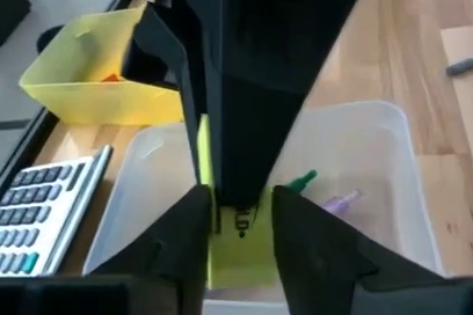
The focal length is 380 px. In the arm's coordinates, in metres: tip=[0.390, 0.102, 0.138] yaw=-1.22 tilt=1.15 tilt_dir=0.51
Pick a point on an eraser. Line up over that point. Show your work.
Eraser: at (240, 268)
Going straight down, the gripper lands at: (247, 205)
Offset right in the image ≈ -0.005 m
Offset up in the image ≈ -0.015 m
Image right, in the arm's axes = (cos(yaw), sin(yaw)) = (cos(-1.22), sin(-1.22)) = (0.344, -0.939)
Image up, in the arm's axes = (-sin(yaw), cos(yaw)) = (0.939, 0.344)
Move = offset right · image right + offset up · image up = -0.005 · (0.344, -0.939) + (-0.015) · (0.939, 0.344) = (-0.016, 0.000) m
Goal = tip + move = (0.390, 0.102) + (-0.016, 0.000) = (0.374, 0.102) m
Distance to move = √((-0.016)² + 0.000²) = 0.016 m
Lined up already (within 0.02 m)? 0.016 < 0.02, so yes
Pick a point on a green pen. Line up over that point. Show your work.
Green pen: at (304, 180)
Going straight down, the gripper lands at: (247, 205)
Offset right in the image ≈ 0.010 m
Offset up in the image ≈ 0.111 m
Image right, in the arm's axes = (cos(yaw), sin(yaw)) = (cos(-1.22), sin(-1.22)) = (0.344, -0.939)
Image up, in the arm's axes = (-sin(yaw), cos(yaw)) = (0.939, 0.344)
Move = offset right · image right + offset up · image up = 0.010 · (0.344, -0.939) + 0.111 · (0.939, 0.344) = (0.108, 0.029) m
Goal = tip + move = (0.390, 0.102) + (0.108, 0.029) = (0.498, 0.131) m
Distance to move = √(0.108² + 0.029²) = 0.112 m
Lined up already (within 0.02 m)? 0.112 ≥ 0.02, so no
